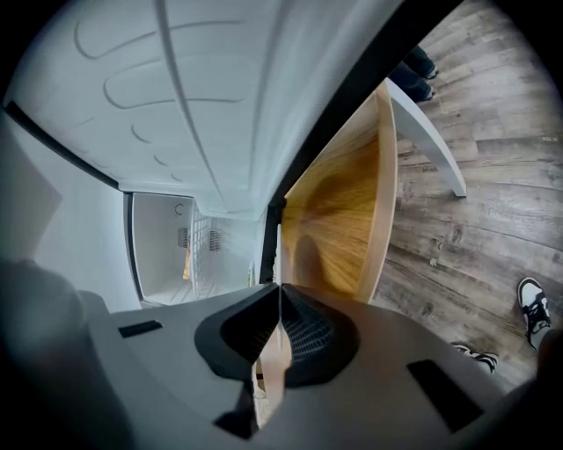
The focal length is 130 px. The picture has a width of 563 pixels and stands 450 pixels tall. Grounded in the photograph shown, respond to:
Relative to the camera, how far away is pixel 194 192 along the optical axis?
246mm

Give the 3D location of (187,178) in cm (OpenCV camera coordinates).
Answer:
(-17.3, -7.8, 20.7)

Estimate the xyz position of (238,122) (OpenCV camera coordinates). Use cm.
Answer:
(-4.0, -9.1, 10.2)

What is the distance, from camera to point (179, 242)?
0.496 metres

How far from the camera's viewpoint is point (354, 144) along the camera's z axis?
0.396 feet

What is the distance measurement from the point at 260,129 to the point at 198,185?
19.1 centimetres

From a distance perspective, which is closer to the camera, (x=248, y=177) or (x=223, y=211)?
(x=248, y=177)

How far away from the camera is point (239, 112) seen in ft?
0.301

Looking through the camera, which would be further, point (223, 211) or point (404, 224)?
point (404, 224)

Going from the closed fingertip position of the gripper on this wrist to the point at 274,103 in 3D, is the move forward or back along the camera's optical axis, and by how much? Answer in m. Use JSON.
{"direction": "back", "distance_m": 0.023}

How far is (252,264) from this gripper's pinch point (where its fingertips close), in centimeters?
42.2

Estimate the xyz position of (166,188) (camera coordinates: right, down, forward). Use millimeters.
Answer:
(-251, -71, 231)

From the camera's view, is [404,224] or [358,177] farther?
[404,224]

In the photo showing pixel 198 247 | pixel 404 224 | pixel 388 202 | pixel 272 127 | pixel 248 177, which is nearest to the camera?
pixel 388 202

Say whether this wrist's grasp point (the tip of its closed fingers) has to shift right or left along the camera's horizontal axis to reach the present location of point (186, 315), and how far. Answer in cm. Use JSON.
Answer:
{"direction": "left", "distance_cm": 4.1}

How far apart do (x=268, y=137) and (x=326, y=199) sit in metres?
0.105

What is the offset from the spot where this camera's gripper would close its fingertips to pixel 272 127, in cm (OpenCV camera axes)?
(-0.3, -14.1, 0.2)

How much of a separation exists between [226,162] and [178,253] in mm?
563

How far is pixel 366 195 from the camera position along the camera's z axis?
106 millimetres

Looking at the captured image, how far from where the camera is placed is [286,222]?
13.53 inches

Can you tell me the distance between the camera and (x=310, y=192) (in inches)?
8.77

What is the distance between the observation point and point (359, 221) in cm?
11.2

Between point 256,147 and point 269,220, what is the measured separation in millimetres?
248

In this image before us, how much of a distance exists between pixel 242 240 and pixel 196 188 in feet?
1.158

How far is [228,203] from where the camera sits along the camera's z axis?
25.6 centimetres

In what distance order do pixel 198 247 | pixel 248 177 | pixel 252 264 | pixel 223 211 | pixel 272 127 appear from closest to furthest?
pixel 272 127
pixel 248 177
pixel 223 211
pixel 198 247
pixel 252 264

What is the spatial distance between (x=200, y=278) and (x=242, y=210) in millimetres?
371
